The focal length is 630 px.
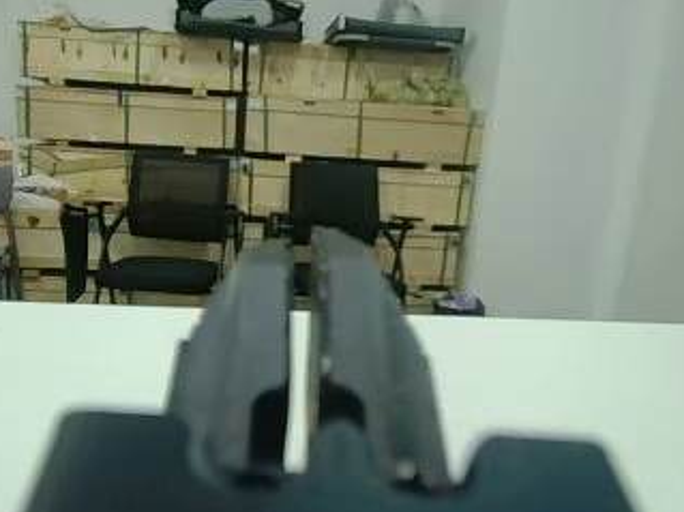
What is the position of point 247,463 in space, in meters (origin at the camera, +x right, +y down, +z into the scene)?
(-0.010, 0.022, 0.065)

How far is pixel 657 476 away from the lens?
384mm

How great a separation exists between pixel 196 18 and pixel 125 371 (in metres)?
2.79

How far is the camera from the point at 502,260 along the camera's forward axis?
2.83 m

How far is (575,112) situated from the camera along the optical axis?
271.9cm

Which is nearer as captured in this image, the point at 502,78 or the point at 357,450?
the point at 357,450

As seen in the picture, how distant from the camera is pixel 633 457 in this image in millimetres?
409

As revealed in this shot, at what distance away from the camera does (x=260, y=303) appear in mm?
90

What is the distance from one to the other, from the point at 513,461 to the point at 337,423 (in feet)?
0.07

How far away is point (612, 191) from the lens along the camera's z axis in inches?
108.07

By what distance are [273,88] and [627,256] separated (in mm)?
1742

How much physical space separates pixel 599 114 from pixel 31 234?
2.55 m

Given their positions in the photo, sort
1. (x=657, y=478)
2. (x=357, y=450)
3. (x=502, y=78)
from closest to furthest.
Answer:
(x=357, y=450) < (x=657, y=478) < (x=502, y=78)

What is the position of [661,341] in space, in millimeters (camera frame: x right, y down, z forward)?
(339, 93, 694)

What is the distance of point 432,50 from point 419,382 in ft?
10.56

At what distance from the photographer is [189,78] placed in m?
3.03

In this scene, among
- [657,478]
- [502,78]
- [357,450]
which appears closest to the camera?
[357,450]

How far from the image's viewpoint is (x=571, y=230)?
2.79 meters

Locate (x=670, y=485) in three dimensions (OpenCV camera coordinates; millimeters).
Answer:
(192, 135, 375)

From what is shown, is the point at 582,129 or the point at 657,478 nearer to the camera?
the point at 657,478

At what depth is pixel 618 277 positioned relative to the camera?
8.903 ft

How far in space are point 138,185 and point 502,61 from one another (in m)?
1.60

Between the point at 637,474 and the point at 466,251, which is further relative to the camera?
the point at 466,251
